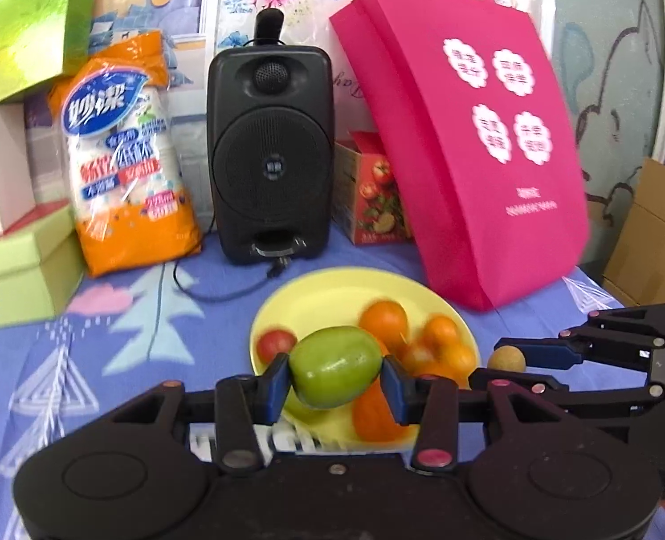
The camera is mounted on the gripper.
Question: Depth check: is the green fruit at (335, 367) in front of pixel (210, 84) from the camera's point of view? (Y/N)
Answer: Y

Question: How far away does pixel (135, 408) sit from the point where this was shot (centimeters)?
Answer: about 7.4 cm

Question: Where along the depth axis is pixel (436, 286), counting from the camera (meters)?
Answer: about 0.324 m

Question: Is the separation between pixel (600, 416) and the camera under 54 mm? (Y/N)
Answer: N

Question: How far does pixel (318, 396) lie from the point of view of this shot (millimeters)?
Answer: about 128 mm

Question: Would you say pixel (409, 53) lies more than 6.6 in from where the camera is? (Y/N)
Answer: Y

